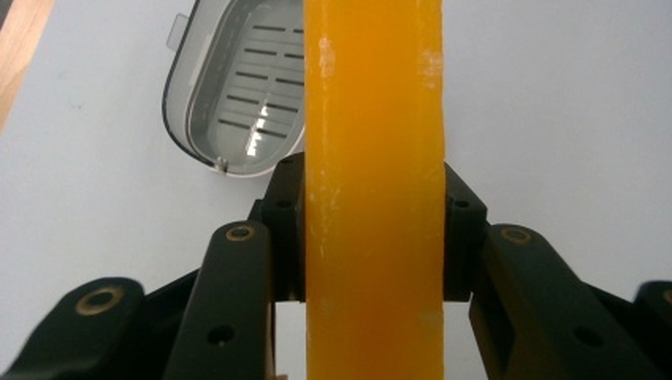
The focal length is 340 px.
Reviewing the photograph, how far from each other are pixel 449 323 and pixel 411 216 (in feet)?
0.54

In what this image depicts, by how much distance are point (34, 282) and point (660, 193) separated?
0.42 metres

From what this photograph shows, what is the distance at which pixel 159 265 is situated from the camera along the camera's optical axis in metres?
0.24

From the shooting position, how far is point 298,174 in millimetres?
101

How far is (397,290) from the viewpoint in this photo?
0.256ft

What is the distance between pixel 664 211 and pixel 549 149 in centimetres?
7.6

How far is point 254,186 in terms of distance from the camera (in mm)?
237

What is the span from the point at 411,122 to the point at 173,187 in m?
0.21

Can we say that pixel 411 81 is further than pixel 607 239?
No

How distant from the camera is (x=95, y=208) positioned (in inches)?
9.78

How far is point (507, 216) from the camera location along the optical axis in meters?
0.22

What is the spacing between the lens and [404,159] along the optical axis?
0.08 metres

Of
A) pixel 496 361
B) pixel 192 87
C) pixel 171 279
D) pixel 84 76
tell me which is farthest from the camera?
pixel 84 76

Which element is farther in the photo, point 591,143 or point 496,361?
point 591,143

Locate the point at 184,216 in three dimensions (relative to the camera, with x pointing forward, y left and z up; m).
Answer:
(0.240, 0.105, -0.019)

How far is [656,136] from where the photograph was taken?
0.21m

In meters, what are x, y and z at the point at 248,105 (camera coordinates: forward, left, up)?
(0.214, 0.054, 0.052)

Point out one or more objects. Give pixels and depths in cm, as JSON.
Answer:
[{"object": "soap dish", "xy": [230, 95], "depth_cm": 22.0}, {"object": "orange soap", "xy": [373, 190], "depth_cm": 7.7}]
